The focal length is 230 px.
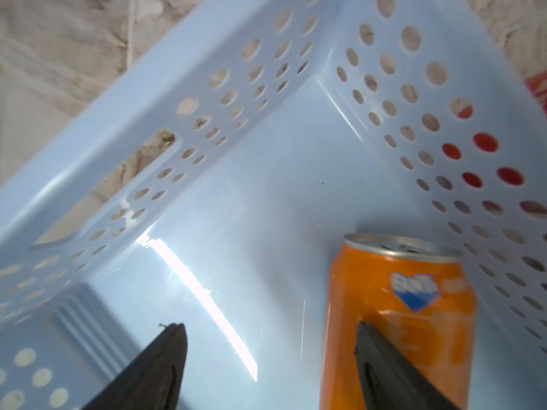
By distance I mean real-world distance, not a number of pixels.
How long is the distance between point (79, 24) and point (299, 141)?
16.0 cm

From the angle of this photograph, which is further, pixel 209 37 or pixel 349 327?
pixel 349 327

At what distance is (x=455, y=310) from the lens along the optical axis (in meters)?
0.09

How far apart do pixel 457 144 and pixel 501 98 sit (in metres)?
0.03

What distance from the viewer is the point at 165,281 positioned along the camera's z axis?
151mm

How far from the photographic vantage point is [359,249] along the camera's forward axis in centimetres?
10.8

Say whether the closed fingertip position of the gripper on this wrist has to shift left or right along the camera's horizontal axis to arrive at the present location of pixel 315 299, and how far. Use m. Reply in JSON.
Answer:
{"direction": "right", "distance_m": 0.028}

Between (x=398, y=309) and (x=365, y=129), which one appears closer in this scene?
(x=398, y=309)

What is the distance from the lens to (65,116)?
15.0cm

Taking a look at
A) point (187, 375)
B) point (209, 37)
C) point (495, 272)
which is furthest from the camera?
point (187, 375)

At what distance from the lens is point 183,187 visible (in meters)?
0.14

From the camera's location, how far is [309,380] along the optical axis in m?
0.15

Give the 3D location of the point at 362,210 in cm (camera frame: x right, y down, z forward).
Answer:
(5.8, 0.4, 15.1)

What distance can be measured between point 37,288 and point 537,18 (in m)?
0.32

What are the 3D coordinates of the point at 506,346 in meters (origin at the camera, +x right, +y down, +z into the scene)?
(0.155, 0.088, 0.155)

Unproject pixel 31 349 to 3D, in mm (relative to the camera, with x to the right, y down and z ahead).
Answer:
(-141, 78, 133)

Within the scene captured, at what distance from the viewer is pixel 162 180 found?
0.376 ft

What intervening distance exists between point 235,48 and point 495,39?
0.593 feet

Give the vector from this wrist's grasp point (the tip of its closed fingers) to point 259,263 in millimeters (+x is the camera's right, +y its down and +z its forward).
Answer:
(-9, -14, 56)

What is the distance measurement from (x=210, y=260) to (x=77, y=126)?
10.2 centimetres

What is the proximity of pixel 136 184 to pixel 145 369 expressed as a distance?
0.220 feet

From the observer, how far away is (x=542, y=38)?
14.9 centimetres

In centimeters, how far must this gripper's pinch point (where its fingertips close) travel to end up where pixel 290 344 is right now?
7.0

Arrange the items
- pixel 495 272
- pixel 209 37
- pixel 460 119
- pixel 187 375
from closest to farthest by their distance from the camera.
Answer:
1. pixel 209 37
2. pixel 460 119
3. pixel 495 272
4. pixel 187 375

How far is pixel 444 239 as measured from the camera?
0.15 metres

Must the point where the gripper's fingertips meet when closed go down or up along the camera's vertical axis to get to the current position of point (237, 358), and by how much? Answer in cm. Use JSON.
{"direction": "down", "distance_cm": 4.6}

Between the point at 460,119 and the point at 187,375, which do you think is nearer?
the point at 460,119
